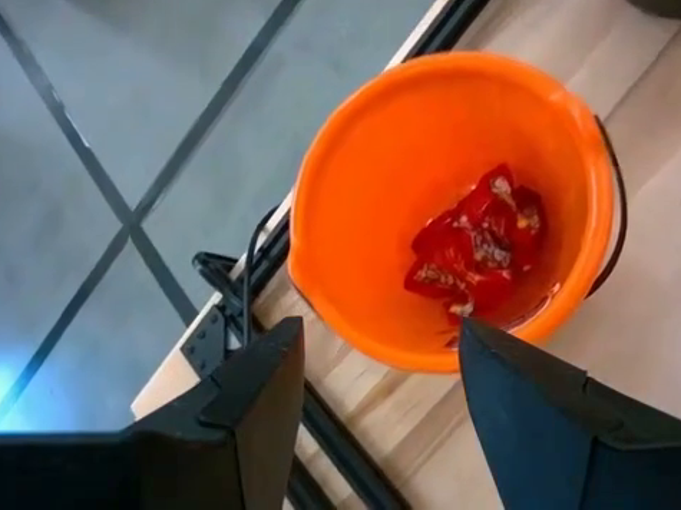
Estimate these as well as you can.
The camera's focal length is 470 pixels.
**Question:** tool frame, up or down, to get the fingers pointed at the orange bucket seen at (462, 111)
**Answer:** Up.

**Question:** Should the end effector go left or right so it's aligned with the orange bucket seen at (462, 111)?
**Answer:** Right.

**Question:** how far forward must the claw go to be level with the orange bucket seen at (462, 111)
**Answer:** About 19.0cm.

